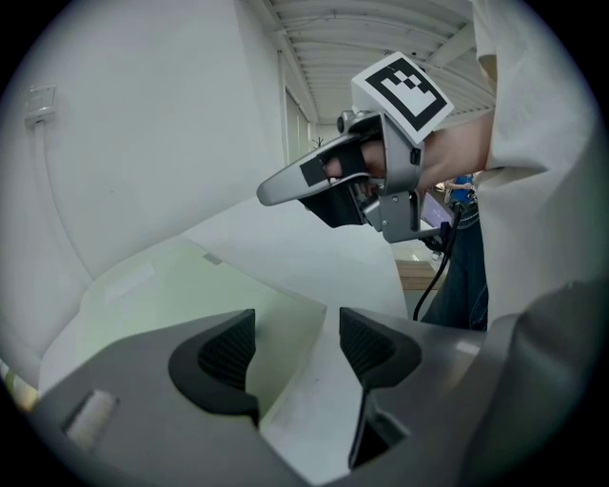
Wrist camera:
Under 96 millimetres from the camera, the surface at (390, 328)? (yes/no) Yes.
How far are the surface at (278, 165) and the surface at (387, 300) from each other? distance from the surface at (278, 165) to the surface at (387, 300) is roughly 1659 millimetres
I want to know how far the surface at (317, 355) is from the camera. From the look of it, the surface at (317, 355) is 142 millimetres from the camera.
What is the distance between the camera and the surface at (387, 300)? In camera coordinates, the surface at (387, 300) has a depth of 194 millimetres.
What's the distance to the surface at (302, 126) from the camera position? The camera is separated from the surface at (302, 126) by 3254 millimetres.
